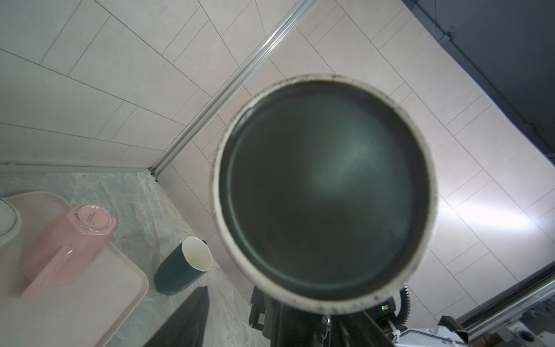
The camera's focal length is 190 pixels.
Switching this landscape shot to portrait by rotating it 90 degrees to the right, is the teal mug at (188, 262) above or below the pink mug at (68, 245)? below
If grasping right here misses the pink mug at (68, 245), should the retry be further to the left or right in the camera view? left
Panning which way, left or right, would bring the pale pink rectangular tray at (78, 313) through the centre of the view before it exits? left
